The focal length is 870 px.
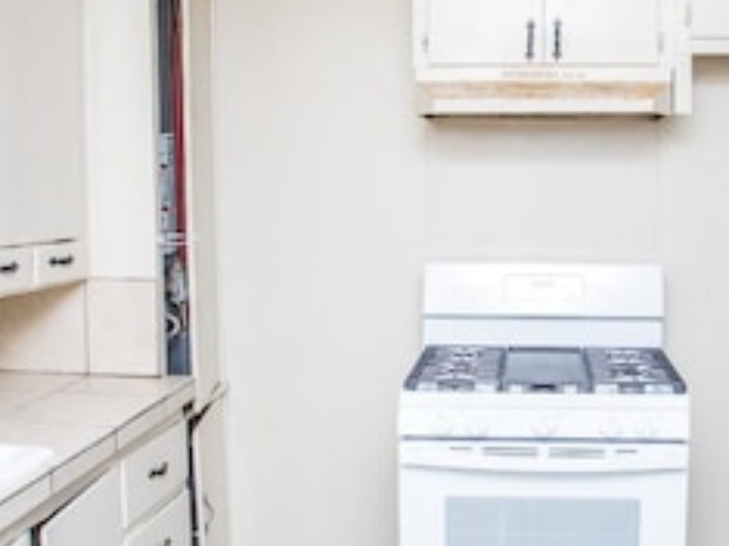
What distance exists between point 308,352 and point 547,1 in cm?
140

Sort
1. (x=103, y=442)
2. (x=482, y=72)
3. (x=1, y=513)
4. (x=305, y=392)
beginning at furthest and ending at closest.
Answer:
(x=305, y=392), (x=482, y=72), (x=103, y=442), (x=1, y=513)

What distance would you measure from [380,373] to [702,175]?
128 centimetres

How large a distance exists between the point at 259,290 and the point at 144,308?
47 cm

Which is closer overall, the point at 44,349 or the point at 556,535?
the point at 556,535

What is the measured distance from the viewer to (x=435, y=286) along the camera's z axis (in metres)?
2.87

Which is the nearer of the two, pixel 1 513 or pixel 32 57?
pixel 1 513

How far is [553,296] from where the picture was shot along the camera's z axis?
2.81 m

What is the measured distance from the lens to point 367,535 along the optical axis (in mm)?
3060

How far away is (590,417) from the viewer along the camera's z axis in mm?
2218

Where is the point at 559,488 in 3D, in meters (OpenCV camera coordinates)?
(0.53, 0.57, 2.26)

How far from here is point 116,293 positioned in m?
2.70

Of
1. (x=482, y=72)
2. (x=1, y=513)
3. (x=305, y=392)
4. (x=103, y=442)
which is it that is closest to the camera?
(x=1, y=513)

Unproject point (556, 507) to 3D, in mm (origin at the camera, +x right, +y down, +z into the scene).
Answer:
(519, 623, 2261)

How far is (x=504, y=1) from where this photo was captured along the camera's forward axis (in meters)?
2.55

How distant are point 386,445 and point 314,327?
47cm

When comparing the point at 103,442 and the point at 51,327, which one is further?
the point at 51,327

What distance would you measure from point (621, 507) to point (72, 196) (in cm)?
174

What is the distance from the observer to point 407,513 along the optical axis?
2.35 m

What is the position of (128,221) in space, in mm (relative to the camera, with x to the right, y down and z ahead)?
(-650, -147, 2689)

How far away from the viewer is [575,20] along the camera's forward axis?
2517 millimetres

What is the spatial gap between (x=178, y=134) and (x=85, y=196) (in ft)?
1.08

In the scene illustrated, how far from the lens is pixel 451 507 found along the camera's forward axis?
91.5 inches
